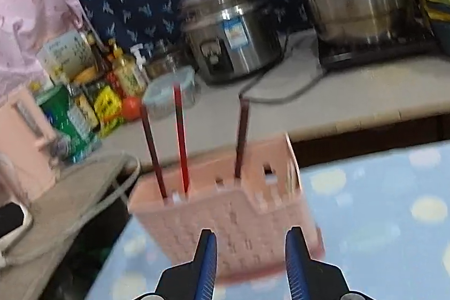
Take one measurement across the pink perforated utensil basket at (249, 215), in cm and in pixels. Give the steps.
Physical span ≈ 15.5 cm
Opposite edges: (203, 156), (242, 278)
Apparent span = √((242 - 203)² + (278 - 156)²) = 128 px
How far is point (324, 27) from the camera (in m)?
0.719
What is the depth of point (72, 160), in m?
0.822
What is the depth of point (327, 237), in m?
0.402
